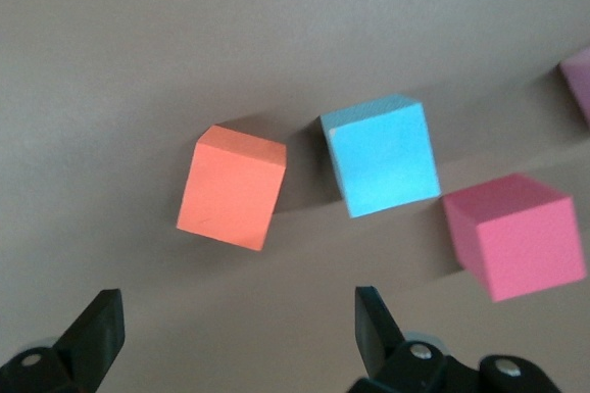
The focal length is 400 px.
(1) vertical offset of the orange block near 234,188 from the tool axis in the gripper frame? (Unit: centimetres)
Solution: up by 2.4 cm
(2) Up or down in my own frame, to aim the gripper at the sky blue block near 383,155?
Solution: up
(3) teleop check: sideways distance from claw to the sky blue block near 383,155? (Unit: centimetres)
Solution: right by 8.5 cm
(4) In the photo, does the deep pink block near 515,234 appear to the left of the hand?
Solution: no
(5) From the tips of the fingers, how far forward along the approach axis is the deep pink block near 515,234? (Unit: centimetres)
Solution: 8.7 cm
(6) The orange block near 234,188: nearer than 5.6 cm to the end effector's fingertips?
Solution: no
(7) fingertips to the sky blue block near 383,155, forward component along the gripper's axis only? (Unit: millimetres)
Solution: 87 mm
